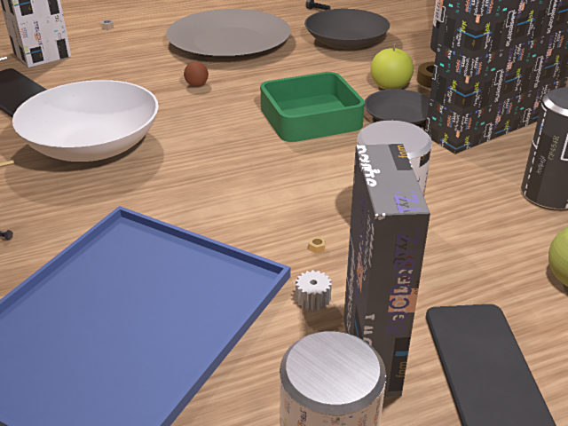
In this image, the depth of the box @ (385, 256) is roughly 460 mm.
In this image, the depth of the spot at pixel (485, 35) is roughly 769 mm.
In this image, the depth of the ball @ (195, 74) is roughly 985 mm.
